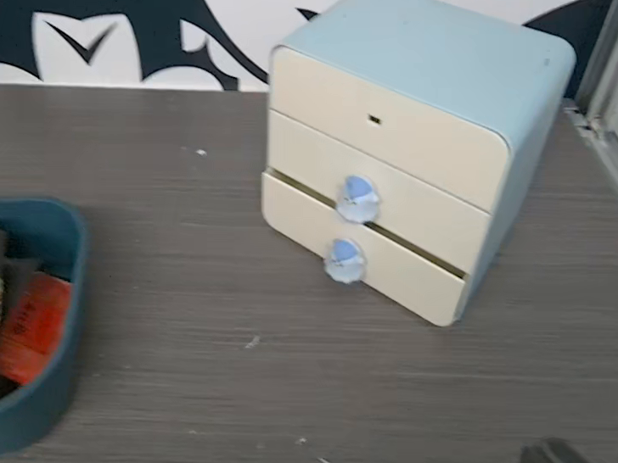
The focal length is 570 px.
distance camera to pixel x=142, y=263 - 460mm
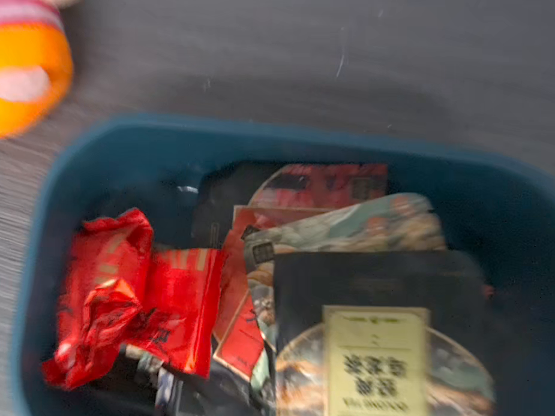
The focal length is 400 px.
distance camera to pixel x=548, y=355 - 218mm
